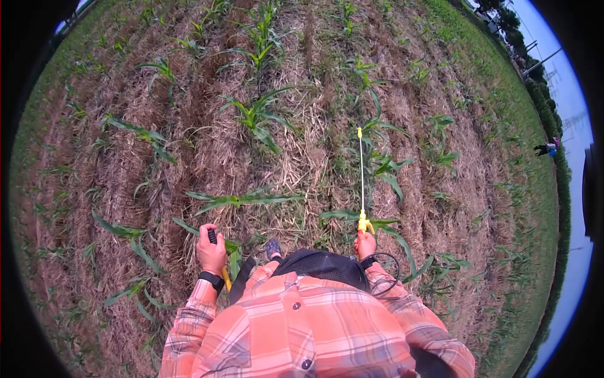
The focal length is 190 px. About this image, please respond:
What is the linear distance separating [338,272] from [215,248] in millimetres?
281

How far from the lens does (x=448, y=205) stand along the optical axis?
60.52 inches

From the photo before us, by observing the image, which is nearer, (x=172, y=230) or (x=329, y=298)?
(x=329, y=298)

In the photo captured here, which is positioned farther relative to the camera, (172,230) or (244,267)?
(172,230)

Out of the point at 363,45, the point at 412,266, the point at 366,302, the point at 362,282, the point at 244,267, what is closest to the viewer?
the point at 366,302

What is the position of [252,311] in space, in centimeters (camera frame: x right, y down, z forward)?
(-6.8, 15.8, 22.0)

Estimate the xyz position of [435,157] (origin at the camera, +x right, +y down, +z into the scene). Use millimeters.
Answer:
(1305, -355, 1559)

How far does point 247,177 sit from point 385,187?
1.028 m

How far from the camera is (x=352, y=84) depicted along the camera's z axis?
5.127 ft

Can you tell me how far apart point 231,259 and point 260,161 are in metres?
0.695

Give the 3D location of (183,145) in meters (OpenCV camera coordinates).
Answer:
(-0.718, -0.286, 0.976)

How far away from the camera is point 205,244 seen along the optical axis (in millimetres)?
399

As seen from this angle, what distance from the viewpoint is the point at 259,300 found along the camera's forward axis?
0.809 ft

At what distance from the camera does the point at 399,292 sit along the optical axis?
1.188 ft

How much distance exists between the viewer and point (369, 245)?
548mm

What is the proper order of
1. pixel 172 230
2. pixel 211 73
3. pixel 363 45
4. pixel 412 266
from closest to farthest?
pixel 412 266
pixel 172 230
pixel 211 73
pixel 363 45

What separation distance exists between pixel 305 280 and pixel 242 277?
0.729 feet

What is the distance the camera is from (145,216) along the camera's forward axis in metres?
1.039

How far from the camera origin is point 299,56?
4.882 feet

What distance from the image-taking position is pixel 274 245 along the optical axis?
118.9 centimetres

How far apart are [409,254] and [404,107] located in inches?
55.56

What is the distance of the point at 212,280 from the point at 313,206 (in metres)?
0.914

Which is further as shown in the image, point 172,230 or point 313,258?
point 172,230
